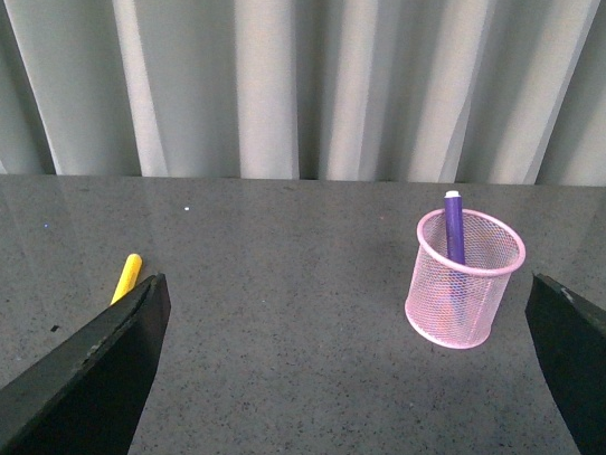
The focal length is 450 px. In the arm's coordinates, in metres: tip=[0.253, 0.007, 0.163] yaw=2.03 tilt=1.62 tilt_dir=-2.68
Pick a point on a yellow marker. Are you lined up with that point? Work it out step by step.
Yellow marker: pixel (129, 276)
Spot straight below the gripper: below the image
Offset right in the image ≈ -0.179 m
Offset up in the image ≈ 0.284 m
Image right, in the arm's axes = (cos(yaw), sin(yaw)) = (cos(2.03), sin(2.03)) = (-0.443, 0.896)
Image up, in the arm's axes = (-sin(yaw), cos(yaw)) = (-0.896, -0.443)
Move = offset right × image right + offset up × image up = -0.179 × (-0.443, 0.896) + 0.284 × (-0.896, -0.443) = (-0.175, -0.286) m
Target = tip + move = (0.253, 0.007) + (-0.175, -0.286) = (0.078, -0.279) m
Length of the move = √((-0.175)² + (-0.286)²) = 0.335 m
Lined up (within 0.02 m)? 0.335 ≥ 0.02, so no
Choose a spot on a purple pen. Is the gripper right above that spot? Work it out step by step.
Purple pen: pixel (454, 211)
Spot straight below the gripper: below the image
Offset right in the image ≈ 0.131 m
Offset up in the image ≈ 0.270 m
Image right, in the arm's axes = (cos(yaw), sin(yaw)) = (cos(2.03), sin(2.03)) = (-0.443, 0.896)
Image up, in the arm's axes = (-sin(yaw), cos(yaw)) = (-0.896, -0.443)
Move = offset right × image right + offset up × image up = 0.131 × (-0.443, 0.896) + 0.270 × (-0.896, -0.443) = (-0.300, -0.002) m
Target = tip + move = (0.253, 0.007) + (-0.300, -0.002) = (-0.047, 0.005) m
Length of the move = √((-0.300)² + (-0.002)²) = 0.300 m
Lined up (within 0.02 m)? 0.300 ≥ 0.02, so no
